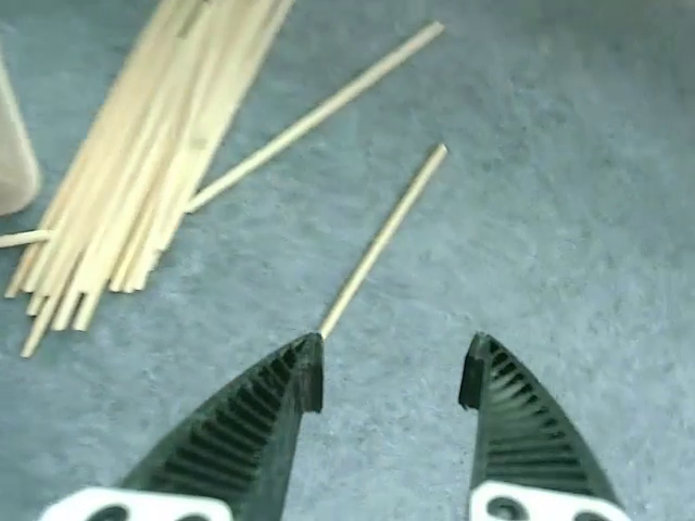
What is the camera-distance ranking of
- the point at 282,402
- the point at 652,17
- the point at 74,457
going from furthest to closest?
the point at 652,17
the point at 74,457
the point at 282,402

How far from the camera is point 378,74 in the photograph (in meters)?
0.310

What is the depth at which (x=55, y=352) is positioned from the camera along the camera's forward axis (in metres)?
0.270

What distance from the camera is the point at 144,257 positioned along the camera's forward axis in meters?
0.275

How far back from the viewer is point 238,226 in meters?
0.291

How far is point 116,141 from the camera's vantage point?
27.9 centimetres

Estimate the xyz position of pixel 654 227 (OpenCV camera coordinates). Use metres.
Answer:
(0.203, -0.023, 0.342)

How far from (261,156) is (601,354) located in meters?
0.257

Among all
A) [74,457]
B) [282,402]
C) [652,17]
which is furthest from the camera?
[652,17]

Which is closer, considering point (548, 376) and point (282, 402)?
point (282, 402)

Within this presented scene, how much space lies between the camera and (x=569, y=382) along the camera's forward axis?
12.88 inches

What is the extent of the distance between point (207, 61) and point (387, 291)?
0.174 m

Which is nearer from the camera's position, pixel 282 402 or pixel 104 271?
pixel 282 402

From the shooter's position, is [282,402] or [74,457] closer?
[282,402]

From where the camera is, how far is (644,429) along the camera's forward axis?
0.335 metres

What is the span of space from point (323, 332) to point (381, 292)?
44mm

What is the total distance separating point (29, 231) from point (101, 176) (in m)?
0.049

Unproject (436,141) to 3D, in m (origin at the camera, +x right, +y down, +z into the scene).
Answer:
(0.048, -0.077, 0.315)

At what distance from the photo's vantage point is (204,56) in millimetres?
290

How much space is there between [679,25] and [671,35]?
0.036 feet

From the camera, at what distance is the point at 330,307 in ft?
0.982

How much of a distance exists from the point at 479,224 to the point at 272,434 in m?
0.251

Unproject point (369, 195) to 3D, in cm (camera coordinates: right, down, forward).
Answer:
(0.5, -4.1, 30.6)
